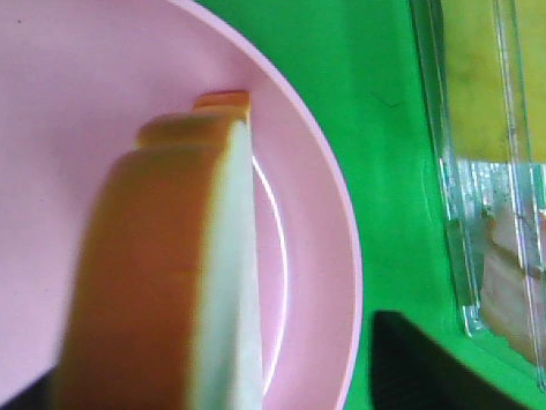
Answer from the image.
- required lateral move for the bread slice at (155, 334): left
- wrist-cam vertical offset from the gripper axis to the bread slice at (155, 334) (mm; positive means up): 36
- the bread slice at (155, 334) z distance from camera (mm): 64
